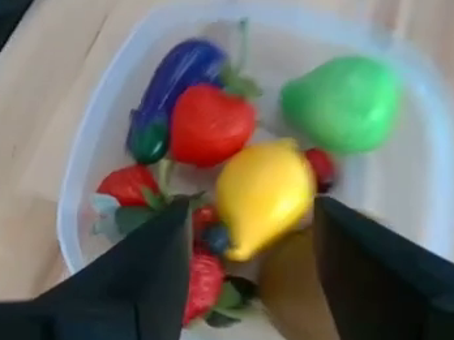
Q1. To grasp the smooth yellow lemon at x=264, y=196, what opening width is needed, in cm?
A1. 4.3 cm

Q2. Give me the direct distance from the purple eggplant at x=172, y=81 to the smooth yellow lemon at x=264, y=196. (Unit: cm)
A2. 7.2 cm

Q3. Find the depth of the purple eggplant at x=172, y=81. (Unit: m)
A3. 0.207 m

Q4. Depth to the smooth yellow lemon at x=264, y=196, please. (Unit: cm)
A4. 18.0 cm

